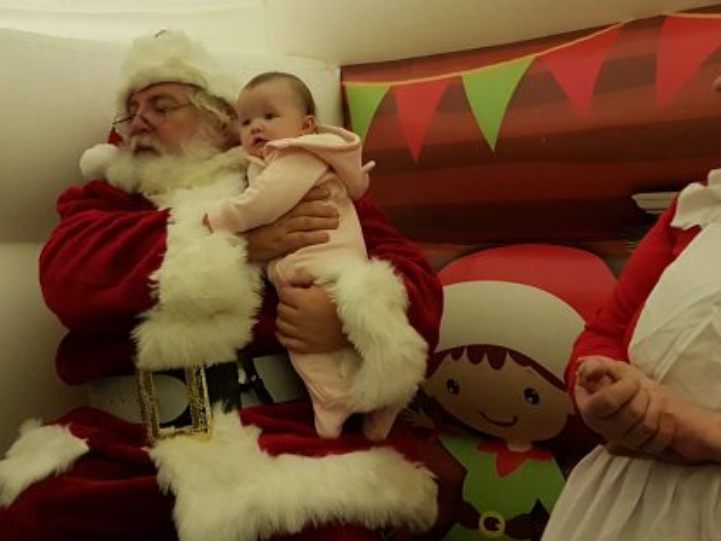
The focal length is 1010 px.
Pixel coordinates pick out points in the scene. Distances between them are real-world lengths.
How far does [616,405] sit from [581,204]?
1.96 ft

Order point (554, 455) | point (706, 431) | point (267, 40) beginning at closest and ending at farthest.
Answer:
point (706, 431), point (554, 455), point (267, 40)

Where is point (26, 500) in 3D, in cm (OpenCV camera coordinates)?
(-46, 32, 140)

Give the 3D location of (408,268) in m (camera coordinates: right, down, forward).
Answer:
(0.07, 0.00, 1.56)

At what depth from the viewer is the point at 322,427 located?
1.47 metres

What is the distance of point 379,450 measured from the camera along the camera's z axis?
1.43m

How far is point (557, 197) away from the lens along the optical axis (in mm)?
1578

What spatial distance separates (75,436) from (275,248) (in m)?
0.40

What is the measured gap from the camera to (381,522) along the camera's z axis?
1.36 meters

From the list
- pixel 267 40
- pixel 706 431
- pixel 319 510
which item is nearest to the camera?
pixel 706 431

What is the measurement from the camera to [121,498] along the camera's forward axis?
54.1 inches

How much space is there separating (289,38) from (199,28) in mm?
231

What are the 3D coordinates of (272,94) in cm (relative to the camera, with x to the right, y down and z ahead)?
(-14, -28, 156)

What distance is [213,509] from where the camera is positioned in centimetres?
130

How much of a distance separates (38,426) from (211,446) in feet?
1.16

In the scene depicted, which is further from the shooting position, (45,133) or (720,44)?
(45,133)

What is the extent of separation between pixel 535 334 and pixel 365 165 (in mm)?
396

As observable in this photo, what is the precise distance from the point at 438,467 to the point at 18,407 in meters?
0.70

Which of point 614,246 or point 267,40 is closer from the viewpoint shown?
point 614,246

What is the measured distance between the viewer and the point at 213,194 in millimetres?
1584

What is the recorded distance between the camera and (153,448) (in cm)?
144

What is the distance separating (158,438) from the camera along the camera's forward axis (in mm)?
1475

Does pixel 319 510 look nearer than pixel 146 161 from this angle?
Yes
